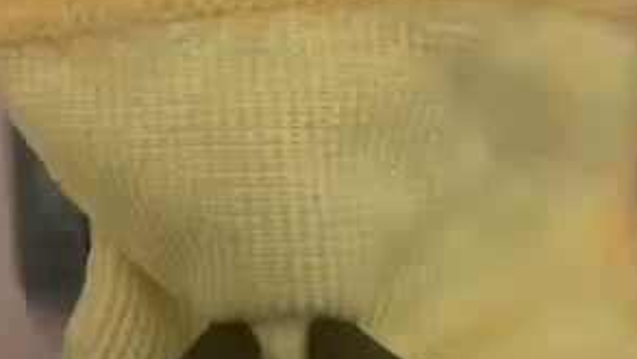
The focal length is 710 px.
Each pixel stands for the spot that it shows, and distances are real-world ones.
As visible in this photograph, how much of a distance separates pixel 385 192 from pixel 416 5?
24 mm

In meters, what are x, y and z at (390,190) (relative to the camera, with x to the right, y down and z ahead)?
(0.009, 0.002, 0.096)

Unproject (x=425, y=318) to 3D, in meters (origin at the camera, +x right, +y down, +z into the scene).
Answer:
(0.015, 0.020, 0.103)

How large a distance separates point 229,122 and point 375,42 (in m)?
0.021

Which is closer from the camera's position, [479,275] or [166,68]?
[166,68]

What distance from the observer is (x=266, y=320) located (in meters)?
0.091

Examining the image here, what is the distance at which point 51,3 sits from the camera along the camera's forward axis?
8.9 centimetres

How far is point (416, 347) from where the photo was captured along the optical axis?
102mm

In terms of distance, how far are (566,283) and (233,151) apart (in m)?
0.058

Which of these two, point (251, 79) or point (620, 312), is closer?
point (251, 79)

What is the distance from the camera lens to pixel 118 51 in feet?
0.288

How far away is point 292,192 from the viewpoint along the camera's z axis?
0.089m

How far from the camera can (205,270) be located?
90 mm

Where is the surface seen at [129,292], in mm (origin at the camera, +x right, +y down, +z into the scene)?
(-26, 15, 93)

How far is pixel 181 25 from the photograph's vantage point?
0.287ft

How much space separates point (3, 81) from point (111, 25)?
0.017 metres

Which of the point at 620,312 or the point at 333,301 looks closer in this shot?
the point at 333,301

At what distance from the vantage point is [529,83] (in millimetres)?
105

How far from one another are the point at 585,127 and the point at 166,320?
6.8 centimetres

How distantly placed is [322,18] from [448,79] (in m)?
0.020

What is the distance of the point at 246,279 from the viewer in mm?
90
